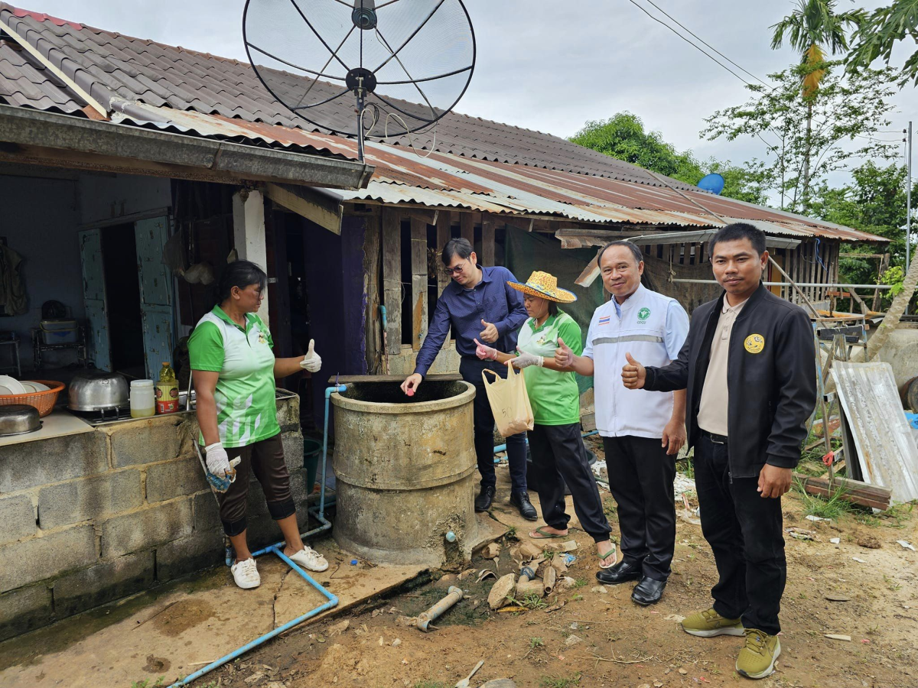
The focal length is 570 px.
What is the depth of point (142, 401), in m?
3.473
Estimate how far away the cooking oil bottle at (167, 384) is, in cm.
359.2
